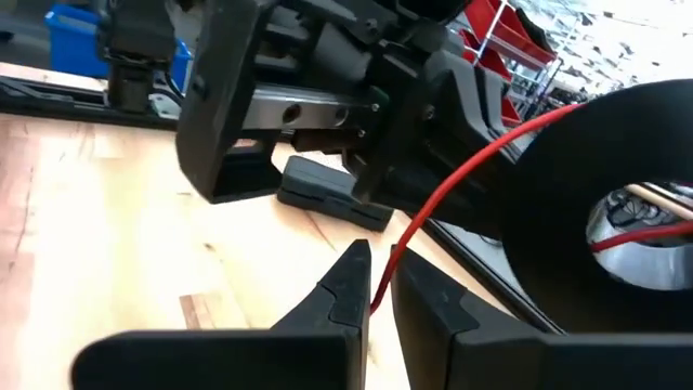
### How far to the left or right of where the gripper is pointing is the round black reel at column 619, row 144 (cm)? A rough figure will do.
5 cm right, roughly.

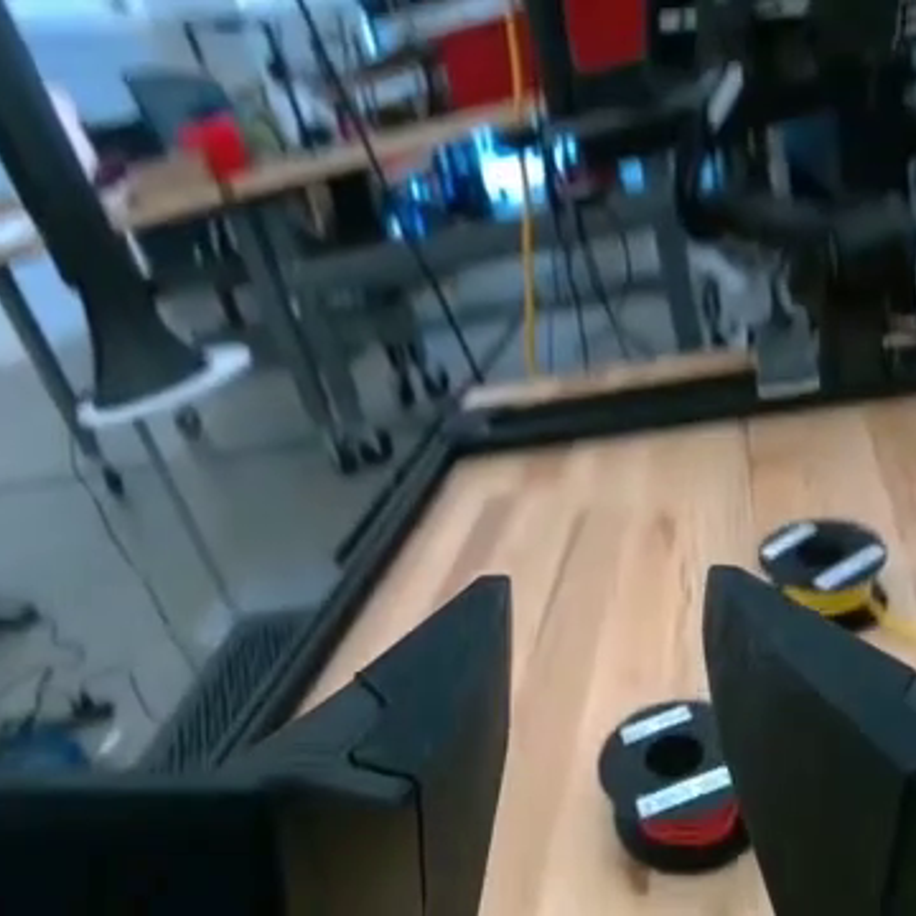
### How far to the left or right of where the gripper is pointing is the small black reel at column 662, row 767 (cm)? A rough figure will do.
4 cm right, roughly.

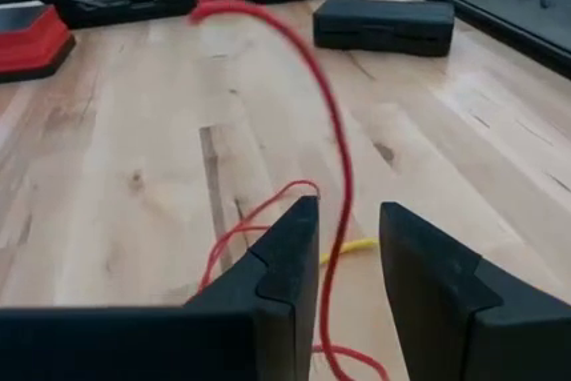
### How far to the left or right of where the gripper is pointing is the black case at column 376, row 25 (cm)? A rough figure will do.
6 cm right, roughly.

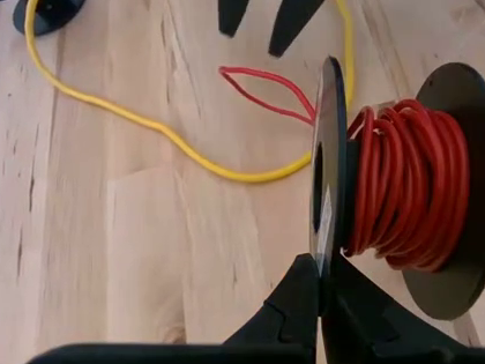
### How far to the left or right of where the gripper is pointing is the small black reel at column 66, row 9 (cm)? A rough figure will do.
18 cm left, roughly.

